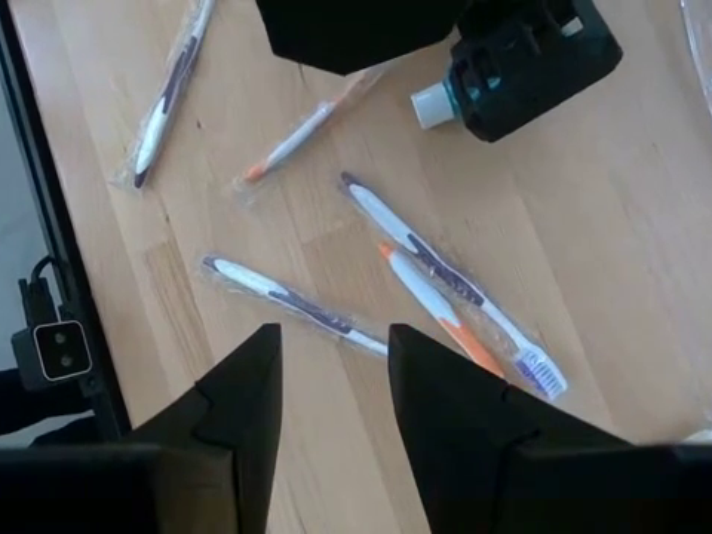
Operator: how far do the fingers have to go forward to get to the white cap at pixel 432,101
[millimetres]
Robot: In the pointing direction, the distance still to close between the jaws and the white cap at pixel 432,101 is 209 millimetres.
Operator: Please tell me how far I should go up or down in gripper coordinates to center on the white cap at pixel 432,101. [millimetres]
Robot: The up/down offset of the white cap at pixel 432,101 from the tool axis, in the gripper frame, is 46 millimetres up.
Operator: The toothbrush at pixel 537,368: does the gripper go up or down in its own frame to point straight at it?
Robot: In the gripper's frame, pointing straight at the toothbrush at pixel 537,368 requires the gripper to move down.
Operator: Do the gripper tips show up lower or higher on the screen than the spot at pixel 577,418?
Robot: The gripper tips are higher in the image.
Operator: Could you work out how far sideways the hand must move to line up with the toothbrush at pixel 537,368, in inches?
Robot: The off-center distance of the toothbrush at pixel 537,368 from the gripper centerline is 5 inches to the right.
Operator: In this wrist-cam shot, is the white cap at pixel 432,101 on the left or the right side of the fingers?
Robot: Horizontally, the white cap at pixel 432,101 is offset from the gripper to the right.
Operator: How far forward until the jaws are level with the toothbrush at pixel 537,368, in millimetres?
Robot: To be level with the toothbrush at pixel 537,368, the gripper must still advance 144 millimetres.
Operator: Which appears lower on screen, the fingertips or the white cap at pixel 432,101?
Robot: The fingertips are lower in the image.
